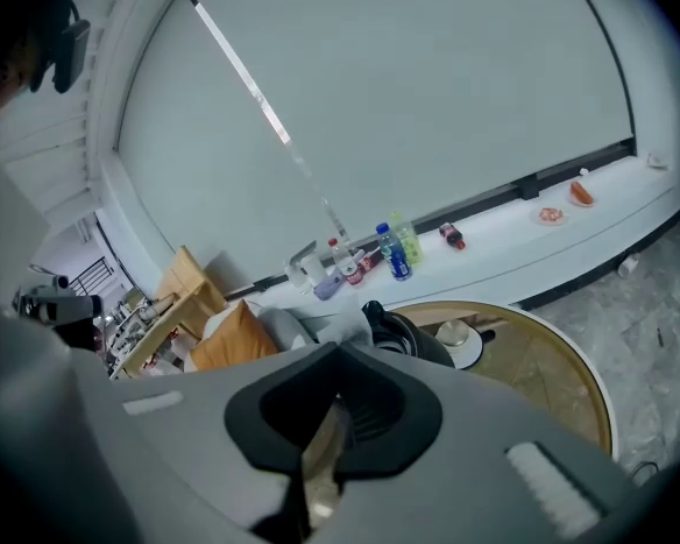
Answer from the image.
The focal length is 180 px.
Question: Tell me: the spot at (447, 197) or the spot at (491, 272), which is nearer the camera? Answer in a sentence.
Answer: I'd say the spot at (491, 272).

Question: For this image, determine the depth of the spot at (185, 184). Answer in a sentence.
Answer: Its depth is about 86.0 centimetres.

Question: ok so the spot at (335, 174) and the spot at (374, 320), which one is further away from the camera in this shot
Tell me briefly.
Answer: Farther: the spot at (335, 174)

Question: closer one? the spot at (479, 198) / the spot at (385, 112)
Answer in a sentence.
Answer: It looks like the spot at (385, 112) is nearer.

